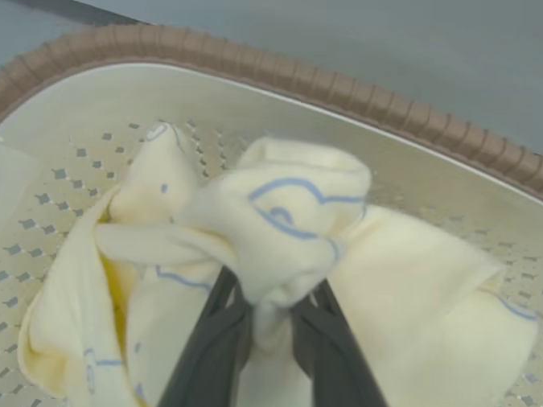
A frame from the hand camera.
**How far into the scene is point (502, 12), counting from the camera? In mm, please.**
164 millimetres

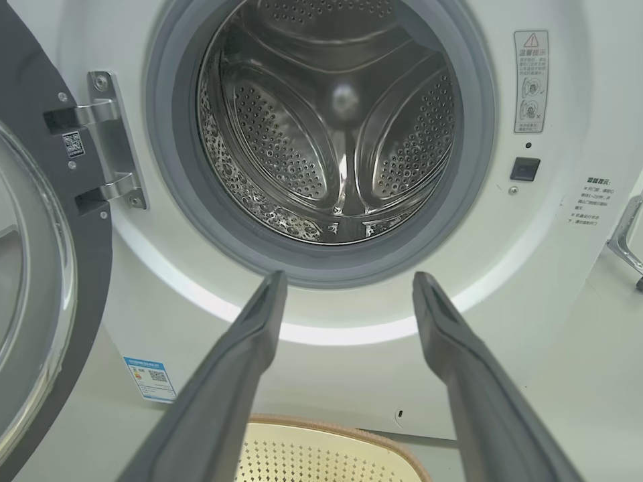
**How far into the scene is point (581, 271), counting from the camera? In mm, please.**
313 millimetres

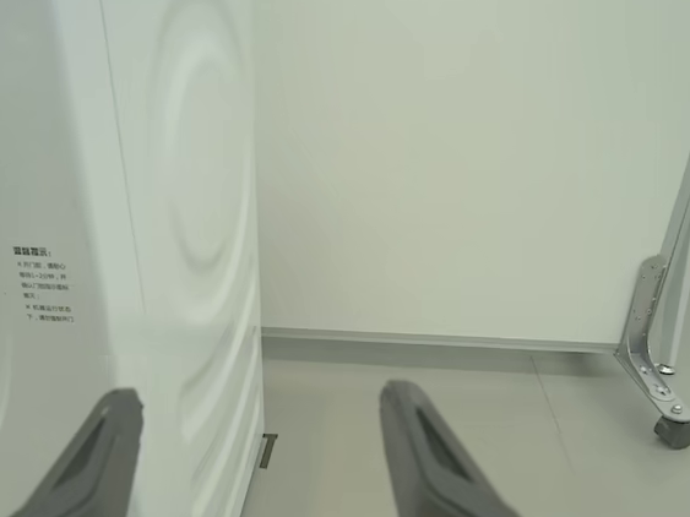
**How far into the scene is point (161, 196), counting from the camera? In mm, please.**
403 millimetres

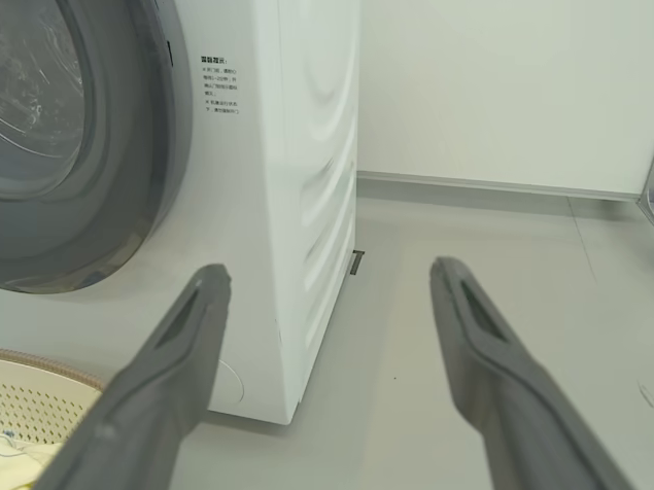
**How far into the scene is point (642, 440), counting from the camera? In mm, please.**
647 millimetres

